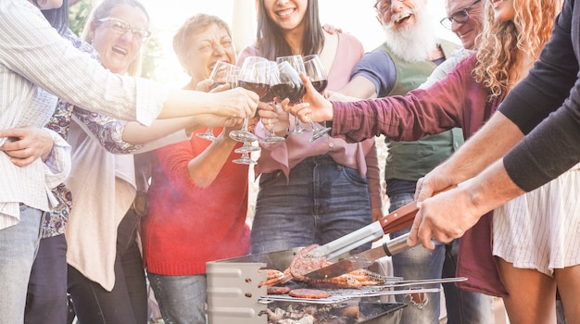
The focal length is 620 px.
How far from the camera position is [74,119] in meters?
1.86

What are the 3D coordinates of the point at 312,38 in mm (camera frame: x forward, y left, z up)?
(2168, -79, 433)

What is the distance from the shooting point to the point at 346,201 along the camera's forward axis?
211 centimetres

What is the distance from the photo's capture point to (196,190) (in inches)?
83.0

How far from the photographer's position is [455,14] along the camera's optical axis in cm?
217

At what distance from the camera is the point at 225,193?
2.12 m

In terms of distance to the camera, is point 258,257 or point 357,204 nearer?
point 258,257

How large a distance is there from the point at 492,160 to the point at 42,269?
1098mm

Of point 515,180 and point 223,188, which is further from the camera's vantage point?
point 223,188

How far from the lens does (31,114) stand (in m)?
1.35

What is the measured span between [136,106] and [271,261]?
0.57 metres

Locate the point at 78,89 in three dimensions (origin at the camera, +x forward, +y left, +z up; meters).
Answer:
(1.32, 0.45, 0.16)

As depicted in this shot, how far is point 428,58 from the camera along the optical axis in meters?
2.28

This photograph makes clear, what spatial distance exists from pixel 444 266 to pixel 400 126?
2.17 ft

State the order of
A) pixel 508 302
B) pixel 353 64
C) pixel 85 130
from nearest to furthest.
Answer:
pixel 508 302 → pixel 85 130 → pixel 353 64

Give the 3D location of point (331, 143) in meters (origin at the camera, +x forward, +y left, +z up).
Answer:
(2.09, -0.14, 0.06)

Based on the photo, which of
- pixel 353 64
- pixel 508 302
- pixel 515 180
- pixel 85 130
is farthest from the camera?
pixel 353 64

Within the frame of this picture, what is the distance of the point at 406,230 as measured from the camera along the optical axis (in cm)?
215

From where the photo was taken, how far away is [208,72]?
215cm

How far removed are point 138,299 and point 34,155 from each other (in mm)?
759

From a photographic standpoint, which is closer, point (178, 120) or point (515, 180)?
point (515, 180)

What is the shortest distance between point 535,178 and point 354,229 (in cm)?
115

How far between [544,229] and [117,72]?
4.52 ft
